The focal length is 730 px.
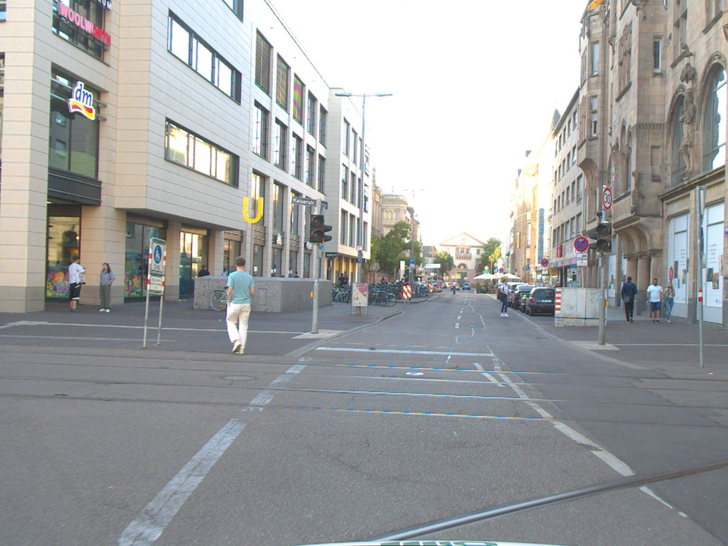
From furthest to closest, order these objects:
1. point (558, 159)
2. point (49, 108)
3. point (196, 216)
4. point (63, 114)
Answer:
1. point (558, 159)
2. point (196, 216)
3. point (63, 114)
4. point (49, 108)

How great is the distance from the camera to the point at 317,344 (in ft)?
58.4

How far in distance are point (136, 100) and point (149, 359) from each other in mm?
18114

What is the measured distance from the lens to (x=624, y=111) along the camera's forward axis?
3599cm

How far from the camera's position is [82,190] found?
27.6 meters

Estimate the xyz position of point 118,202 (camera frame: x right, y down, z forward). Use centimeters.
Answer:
(-981, -270, 2989)

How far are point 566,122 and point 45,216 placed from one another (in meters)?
54.0

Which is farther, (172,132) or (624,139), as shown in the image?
(624,139)

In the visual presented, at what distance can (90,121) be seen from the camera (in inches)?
1092

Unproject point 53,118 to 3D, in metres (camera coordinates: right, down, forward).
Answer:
(-10.48, -4.97, 25.30)

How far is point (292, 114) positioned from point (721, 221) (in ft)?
125

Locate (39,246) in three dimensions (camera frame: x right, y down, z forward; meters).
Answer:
(-10.70, -0.82, 24.79)

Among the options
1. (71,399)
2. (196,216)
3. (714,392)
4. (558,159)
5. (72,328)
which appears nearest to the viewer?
(71,399)

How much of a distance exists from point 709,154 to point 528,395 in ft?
68.8

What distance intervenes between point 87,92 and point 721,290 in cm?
2378

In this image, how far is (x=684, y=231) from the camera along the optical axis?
30.0 meters

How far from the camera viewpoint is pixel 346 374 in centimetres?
1270

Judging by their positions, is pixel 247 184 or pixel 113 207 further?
pixel 247 184

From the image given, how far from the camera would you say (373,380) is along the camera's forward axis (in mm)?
12268

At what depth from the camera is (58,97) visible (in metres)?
26.8

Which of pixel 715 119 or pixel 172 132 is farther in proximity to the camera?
pixel 172 132

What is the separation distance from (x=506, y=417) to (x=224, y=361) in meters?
6.86

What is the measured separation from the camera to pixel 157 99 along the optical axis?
99.0ft
